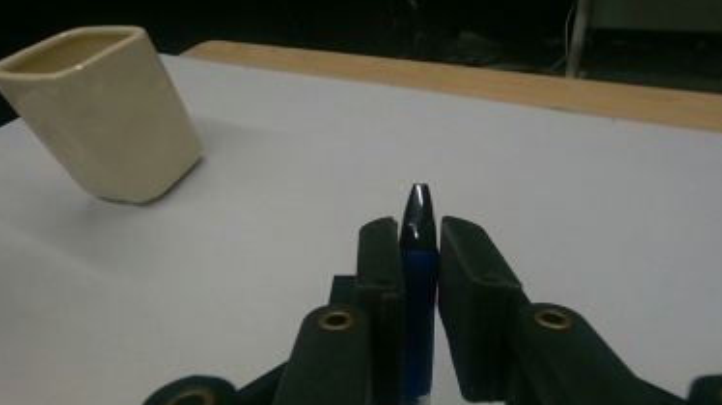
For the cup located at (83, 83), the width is 10.3 cm.
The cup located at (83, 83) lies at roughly 25.8 cm from the camera.
